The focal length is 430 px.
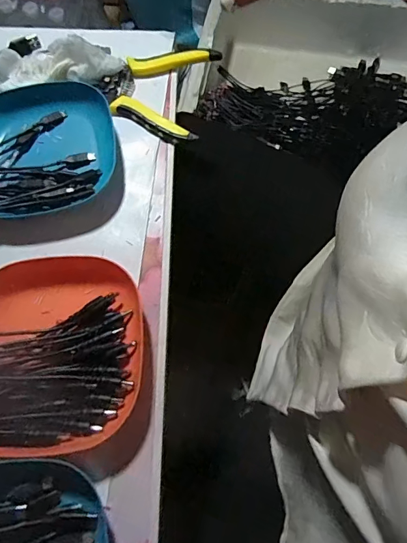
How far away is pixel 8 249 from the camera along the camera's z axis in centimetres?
39.2

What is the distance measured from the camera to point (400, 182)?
223 mm

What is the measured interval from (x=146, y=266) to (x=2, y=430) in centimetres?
15.7

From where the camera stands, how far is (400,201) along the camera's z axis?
22.2 centimetres

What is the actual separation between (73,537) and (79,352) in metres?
0.12

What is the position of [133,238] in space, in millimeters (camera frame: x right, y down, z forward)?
(-65, -34, 397)

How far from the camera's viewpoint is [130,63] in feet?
1.43

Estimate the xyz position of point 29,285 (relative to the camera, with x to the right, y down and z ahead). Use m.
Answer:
(-0.145, 0.006, 0.370)

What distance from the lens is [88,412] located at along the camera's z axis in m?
0.35

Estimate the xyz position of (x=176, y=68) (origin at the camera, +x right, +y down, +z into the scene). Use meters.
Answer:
(-0.031, -0.226, 0.443)

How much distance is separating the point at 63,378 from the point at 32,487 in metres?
0.07

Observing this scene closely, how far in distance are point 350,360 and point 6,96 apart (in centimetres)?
38.7

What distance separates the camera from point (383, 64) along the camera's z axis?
0.83 metres

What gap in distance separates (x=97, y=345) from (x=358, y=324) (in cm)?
21.0

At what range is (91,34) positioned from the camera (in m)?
0.45

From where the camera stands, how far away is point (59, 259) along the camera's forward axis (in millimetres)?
360

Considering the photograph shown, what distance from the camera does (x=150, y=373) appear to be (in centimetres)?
36.9
